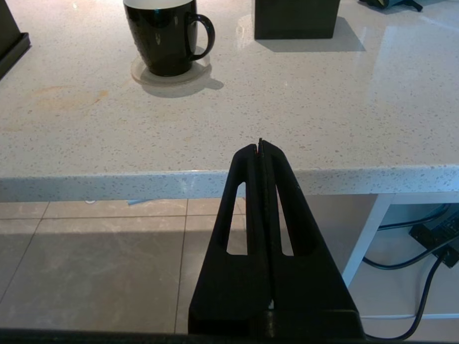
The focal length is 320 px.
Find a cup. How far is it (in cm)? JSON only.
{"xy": [163, 16], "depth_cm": 35.1}
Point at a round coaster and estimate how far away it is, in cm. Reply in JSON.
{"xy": [145, 78], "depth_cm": 41.0}
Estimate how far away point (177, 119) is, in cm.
34.8
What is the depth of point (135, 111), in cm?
36.2
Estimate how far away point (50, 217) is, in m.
1.29
